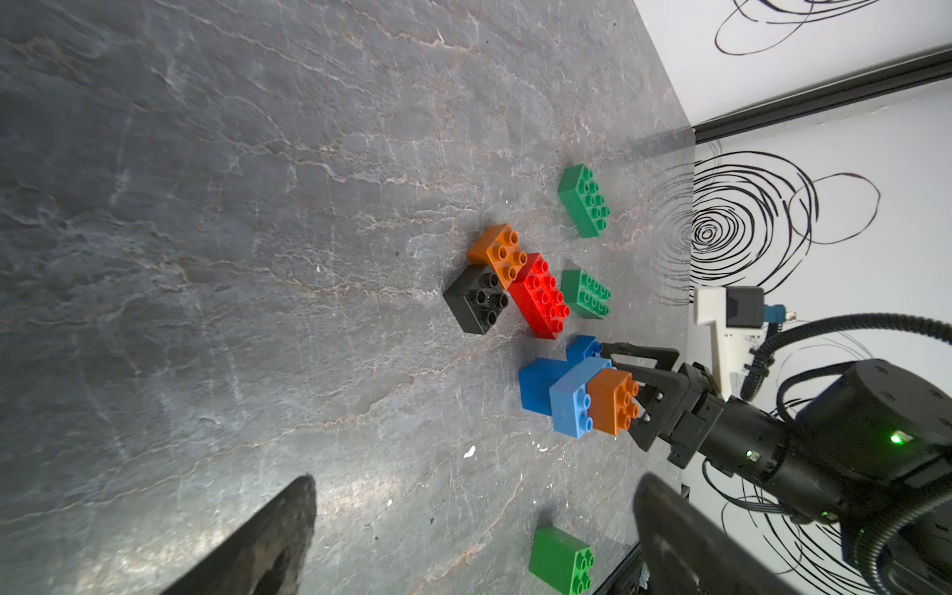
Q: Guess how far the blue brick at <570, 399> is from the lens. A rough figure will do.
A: 22 centimeters
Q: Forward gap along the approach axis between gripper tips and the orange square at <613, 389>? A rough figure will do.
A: 11 centimeters
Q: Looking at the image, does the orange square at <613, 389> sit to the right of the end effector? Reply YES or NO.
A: YES
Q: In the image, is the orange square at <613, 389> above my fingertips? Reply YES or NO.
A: YES
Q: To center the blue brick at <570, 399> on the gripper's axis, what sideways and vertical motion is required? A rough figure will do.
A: Right: 7 centimeters, down: 7 centimeters
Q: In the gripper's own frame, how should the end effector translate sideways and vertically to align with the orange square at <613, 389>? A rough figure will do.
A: Right: 9 centimeters, down: 6 centimeters
